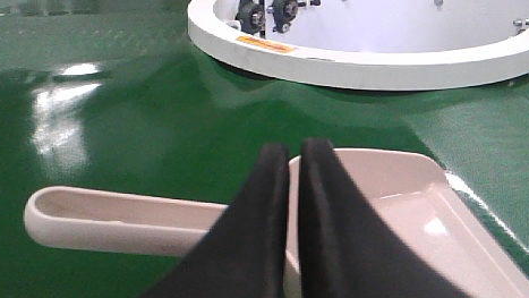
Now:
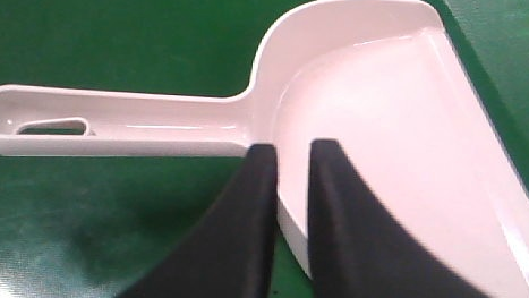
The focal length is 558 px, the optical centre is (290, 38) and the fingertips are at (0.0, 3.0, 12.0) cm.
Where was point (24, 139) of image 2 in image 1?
[69, 223]
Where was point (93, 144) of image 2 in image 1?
[129, 232]
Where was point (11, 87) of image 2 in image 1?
[61, 191]
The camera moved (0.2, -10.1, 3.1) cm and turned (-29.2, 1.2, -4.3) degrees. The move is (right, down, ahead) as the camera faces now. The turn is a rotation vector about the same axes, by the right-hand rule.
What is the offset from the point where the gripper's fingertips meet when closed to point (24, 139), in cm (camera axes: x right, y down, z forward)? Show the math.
In image 1: (69, 223)
Lens distortion: small
With the camera's turn undone = (69, 223) rotated by (29.2, -1.2, 4.3) degrees = (59, -86)
Shift in y = -86 - 139 = -225 px
Pixels from centre = -86 - 38 = -124 px
Depth = (focal length · move down - pixels from centre · move ahead) / shift = (558 · (-10.1) - (-124) · 3.1) / (-225) = (-5635.8 - (-384.4)) / (-225) = -5251.4 / (-225) = 23.3 cm
Right of the camera ≈ -11.0 cm
Down from the camera ≈ 4.2 cm
Offset = (right, down, depth) - fingertips = (-11.0, 4.2, 23.3) - (0.0, 3.0, 12.0) = (-11.0, 1.2, 11.3) cm
Is that point where the fingertips would close? no
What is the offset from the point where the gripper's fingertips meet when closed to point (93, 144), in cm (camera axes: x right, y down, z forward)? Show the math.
In image 1: (129, 232)
Lens distortion: small
With the camera's turn undone = (129, 232) rotated by (29.2, -1.2, 4.3) degrees = (119, -73)
Shift in y = -73 - 144 = -217 px
Pixels from centre = -73 - 38 = -111 px
Depth = (focal length · move down - pixels from centre · move ahead) / shift = (558 · (-10.1) - (-111) · 3.1) / (-217) = (-5635.8 - (-344.1)) / (-217) = -5291.7 / (-217) = 24.4 cm
Right of the camera = (x - centre x) · depth / focal length = (93 - 290) · 24.4 / 558 = -8.6 cm
Down from the camera = (y - centre y) · depth / focal length = (144 - 38) · 24.4 / 558 = 4.6 cm
Offset = (right, down, depth) - fingertips = (-8.6, 4.6, 24.4) - (0.0, 3.0, 12.0) = (-8.6, 1.6, 12.4) cm
Is that point where the fingertips would close? no
